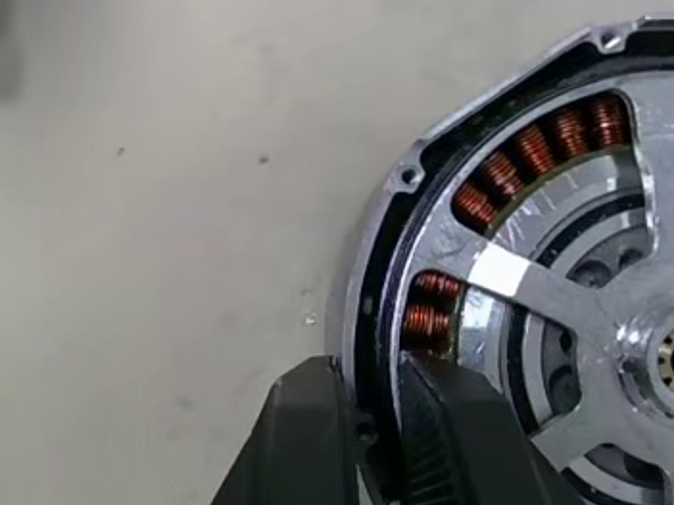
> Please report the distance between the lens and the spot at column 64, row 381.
About 12.1 centimetres
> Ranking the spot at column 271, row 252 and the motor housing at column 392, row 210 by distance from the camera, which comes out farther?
The spot at column 271, row 252
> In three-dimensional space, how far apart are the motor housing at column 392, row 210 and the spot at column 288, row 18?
About 4.7 centimetres
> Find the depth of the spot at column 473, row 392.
About 8.1 centimetres
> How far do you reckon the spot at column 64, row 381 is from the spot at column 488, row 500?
About 8.0 centimetres
